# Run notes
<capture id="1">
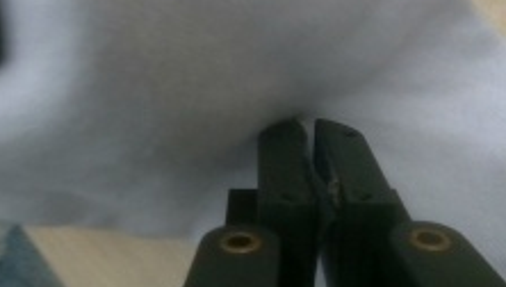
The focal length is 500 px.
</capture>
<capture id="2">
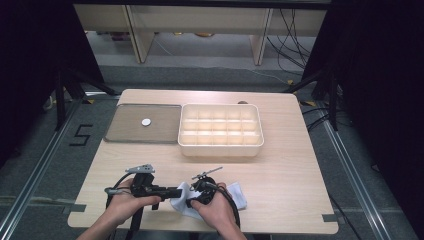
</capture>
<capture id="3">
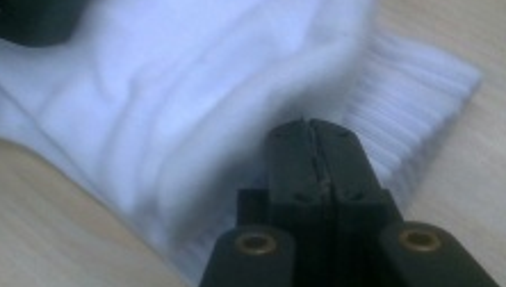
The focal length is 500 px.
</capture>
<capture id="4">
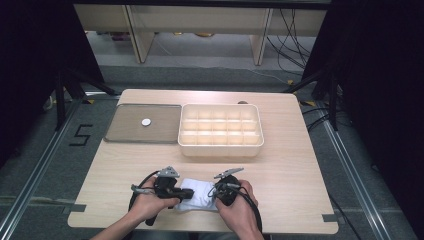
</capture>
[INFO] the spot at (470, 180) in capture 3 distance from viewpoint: 12.9 centimetres
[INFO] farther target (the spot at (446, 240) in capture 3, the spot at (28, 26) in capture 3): the spot at (28, 26) in capture 3
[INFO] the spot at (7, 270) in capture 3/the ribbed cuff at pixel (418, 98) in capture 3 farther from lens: the spot at (7, 270) in capture 3
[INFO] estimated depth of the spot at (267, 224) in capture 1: 7.4 centimetres
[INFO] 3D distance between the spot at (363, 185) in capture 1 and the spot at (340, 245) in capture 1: 1.0 centimetres
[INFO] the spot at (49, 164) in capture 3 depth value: 15.1 centimetres
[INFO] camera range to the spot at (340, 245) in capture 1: 7.3 centimetres
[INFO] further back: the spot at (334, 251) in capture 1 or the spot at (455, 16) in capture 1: the spot at (455, 16) in capture 1
